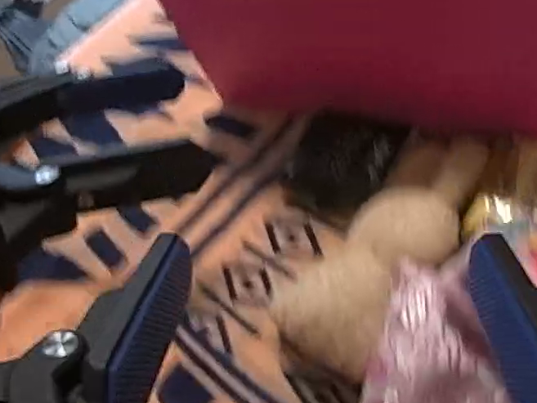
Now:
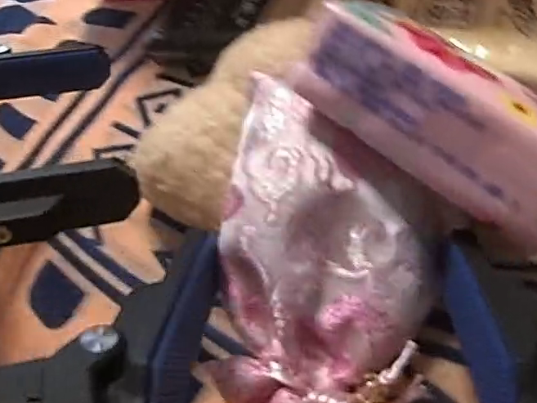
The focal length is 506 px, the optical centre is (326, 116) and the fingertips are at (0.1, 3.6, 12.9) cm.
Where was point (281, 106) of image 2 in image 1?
[428, 295]
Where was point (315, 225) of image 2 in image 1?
[442, 393]
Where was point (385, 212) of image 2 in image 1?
[495, 385]
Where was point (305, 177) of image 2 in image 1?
[438, 358]
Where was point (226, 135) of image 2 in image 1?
[370, 303]
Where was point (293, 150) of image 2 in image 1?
[431, 336]
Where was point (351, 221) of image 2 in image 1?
[468, 391]
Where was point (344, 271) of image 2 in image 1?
out of view
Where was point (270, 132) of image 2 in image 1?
[413, 322]
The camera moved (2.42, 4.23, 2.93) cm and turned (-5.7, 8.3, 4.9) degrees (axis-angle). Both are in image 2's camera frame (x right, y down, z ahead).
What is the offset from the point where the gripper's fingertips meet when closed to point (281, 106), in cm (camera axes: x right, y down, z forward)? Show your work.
Match in image 1: (428, 295)
Lens distortion: too large to triangulate
Depth ~ 12.7 cm
Right of the camera = (x - centre x) * depth / focal length = (281 - 326) * 12.7 / 506 = -1.1 cm
Down from the camera = (y - centre y) * depth / focal length = (106 - 116) * 12.7 / 506 = -0.3 cm
From the fingertips = (right, down, depth) - fingertips = (-1.1, -0.3, 12.7) - (0.1, 3.6, 12.9) = (-1.2, -3.9, -0.2) cm
Between the fingers? no
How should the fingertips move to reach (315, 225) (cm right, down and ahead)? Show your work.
Match in image 1: (442, 393)
Lens distortion: too large to triangulate
Depth ~ 11.3 cm
Right of the camera = (x - centre x) * depth / focal length = (315 - 326) * 11.3 / 506 = -0.2 cm
Down from the camera = (y - centre y) * depth / focal length = (225 - 116) * 11.3 / 506 = 2.4 cm
From the fingertips = (right, down, depth) - fingertips = (-0.2, 2.4, 11.3) - (0.1, 3.6, 12.9) = (-0.3, -1.2, -1.6) cm
Between the fingers? maybe
